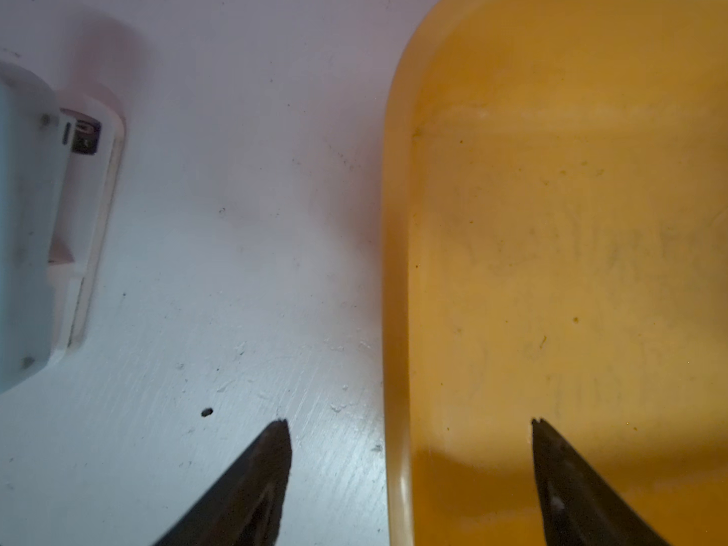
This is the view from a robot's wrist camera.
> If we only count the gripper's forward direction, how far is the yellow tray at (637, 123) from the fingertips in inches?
5.1 inches.
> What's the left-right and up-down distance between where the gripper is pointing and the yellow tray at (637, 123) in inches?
Right by 5.0 inches, up by 2.5 inches.
